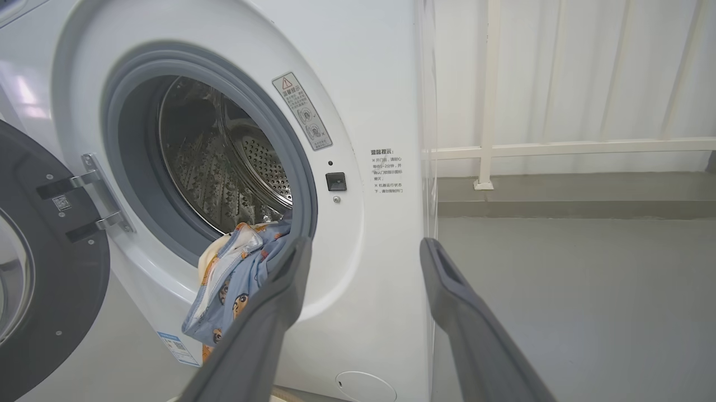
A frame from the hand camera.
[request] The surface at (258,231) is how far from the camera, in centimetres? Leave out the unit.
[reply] 47.9
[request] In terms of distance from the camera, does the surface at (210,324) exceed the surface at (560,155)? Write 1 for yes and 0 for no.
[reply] 0
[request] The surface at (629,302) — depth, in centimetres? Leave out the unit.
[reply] 61.6
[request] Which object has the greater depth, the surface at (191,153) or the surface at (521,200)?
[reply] surface at (521,200)
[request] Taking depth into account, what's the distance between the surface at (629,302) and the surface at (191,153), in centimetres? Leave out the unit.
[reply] 103.2
